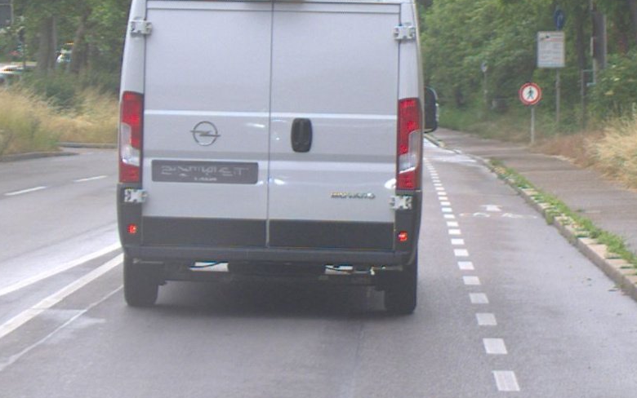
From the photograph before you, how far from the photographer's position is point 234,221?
1796 centimetres

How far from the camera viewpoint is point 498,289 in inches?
817

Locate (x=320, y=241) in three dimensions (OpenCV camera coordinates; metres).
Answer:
(0.01, 0.27, 17.95)

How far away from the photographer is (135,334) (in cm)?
1665

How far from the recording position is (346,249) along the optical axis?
1793cm

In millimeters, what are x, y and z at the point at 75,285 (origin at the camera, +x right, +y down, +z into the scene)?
(-1758, 627, 20202)

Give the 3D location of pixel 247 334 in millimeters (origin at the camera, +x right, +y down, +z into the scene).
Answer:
(-419, 804, 16676)

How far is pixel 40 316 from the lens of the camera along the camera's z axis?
17532 millimetres

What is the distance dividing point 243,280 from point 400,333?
1990mm

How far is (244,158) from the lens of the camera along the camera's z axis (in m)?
18.0

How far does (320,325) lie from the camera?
57.1 ft

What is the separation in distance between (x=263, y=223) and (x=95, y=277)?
3489 mm

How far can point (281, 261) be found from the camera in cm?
1806

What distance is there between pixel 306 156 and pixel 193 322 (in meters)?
1.30

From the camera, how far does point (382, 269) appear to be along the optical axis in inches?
712
